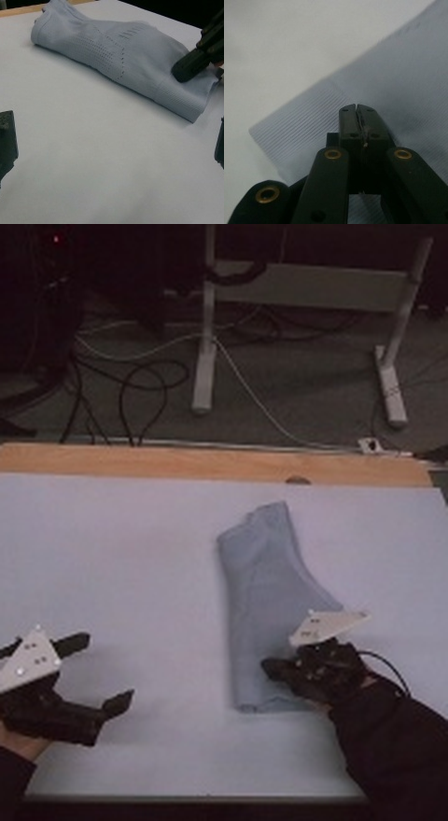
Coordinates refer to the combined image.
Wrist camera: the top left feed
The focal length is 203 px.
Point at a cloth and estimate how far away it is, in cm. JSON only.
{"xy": [119, 51], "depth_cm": 26.9}
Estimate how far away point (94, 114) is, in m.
0.232
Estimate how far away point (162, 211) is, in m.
0.158
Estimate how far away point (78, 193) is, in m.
0.161
